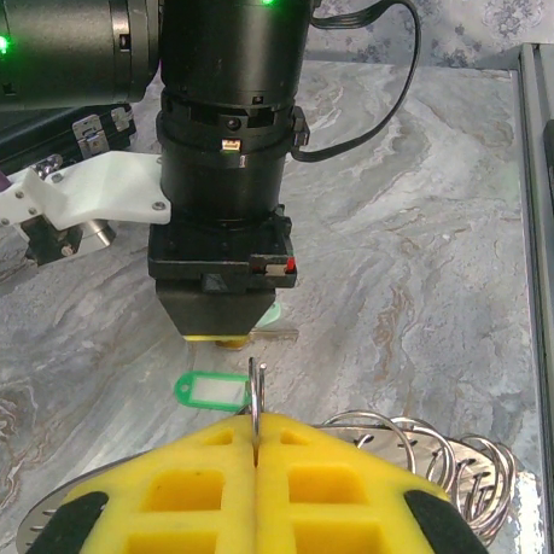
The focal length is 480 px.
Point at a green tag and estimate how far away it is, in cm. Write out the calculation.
Pixel: (222, 391)
Edges: (210, 408), (213, 374)
Apparent size = √((213 - 210)² + (408 - 374)²) = 34 px
Real size ≈ 2.1 cm
Distance = focal length × real size / apparent size = 480 × 2.1 / 34 = 29.6 cm
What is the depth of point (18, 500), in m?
0.242
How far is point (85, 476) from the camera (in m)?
0.247
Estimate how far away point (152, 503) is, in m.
0.066
